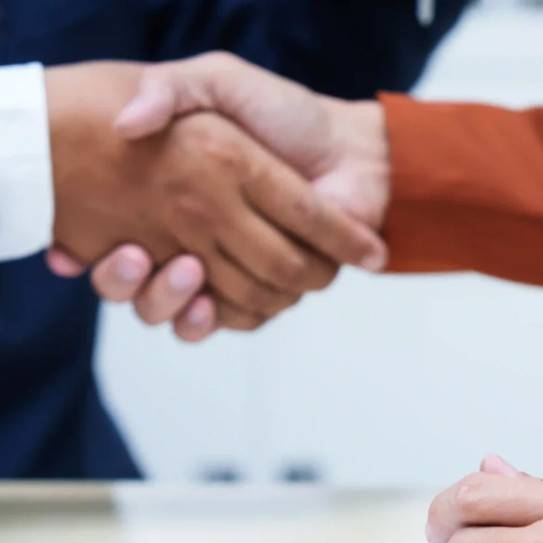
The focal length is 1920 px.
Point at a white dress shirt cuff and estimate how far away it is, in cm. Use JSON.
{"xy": [8, 162], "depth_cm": 92.6}
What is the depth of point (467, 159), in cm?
99.0
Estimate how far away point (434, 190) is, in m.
0.995
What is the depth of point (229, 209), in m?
1.027
